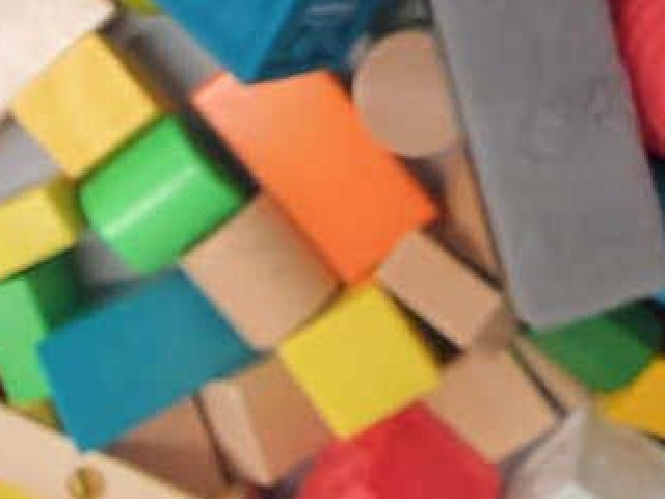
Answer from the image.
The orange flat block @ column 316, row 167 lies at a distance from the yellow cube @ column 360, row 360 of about seven centimetres.
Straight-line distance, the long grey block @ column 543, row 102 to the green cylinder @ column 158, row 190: fourteen centimetres.
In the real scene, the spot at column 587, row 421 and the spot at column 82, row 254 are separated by twenty-one centimetres, point to point.
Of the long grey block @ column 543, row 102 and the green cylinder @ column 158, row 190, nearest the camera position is the long grey block.
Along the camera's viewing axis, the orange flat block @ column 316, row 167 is thirty-nine centimetres out.
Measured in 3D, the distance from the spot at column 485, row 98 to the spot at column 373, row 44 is eight centimetres.
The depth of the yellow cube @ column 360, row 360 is thirty-eight centimetres.
